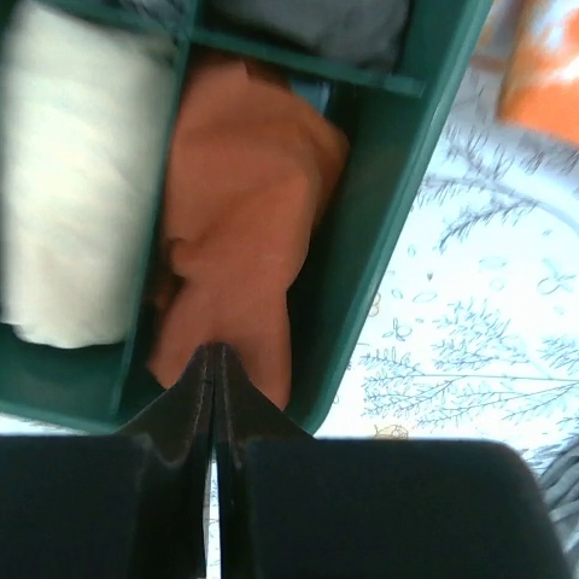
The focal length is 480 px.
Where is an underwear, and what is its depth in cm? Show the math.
Position in the image: (244, 204)
Endpoints: (164, 215), (306, 248)
Size in the image = sqrt((306 - 164)^2 + (248 - 215)^2) = 146 px
Physical size: about 4.4 cm
Depth = focal length * physical size / size in the image = 480 * 4.4 / 146 = 14.5 cm
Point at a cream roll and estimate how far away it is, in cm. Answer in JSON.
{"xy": [75, 182], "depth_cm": 14.4}
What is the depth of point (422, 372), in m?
0.232
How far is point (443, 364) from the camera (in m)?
0.230
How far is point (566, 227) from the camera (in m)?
0.200
